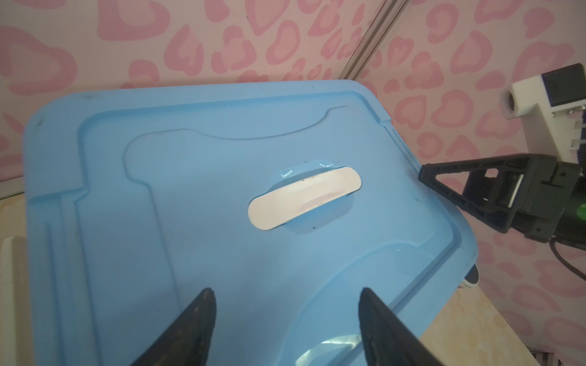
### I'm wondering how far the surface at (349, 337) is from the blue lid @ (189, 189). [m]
approximately 0.138 meters

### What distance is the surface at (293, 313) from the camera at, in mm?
approximately 126 millimeters

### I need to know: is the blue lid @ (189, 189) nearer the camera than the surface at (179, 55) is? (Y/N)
Y

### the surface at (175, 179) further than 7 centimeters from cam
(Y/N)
Y

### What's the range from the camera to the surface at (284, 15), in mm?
approximately 312 millimeters

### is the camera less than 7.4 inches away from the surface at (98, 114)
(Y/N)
Y

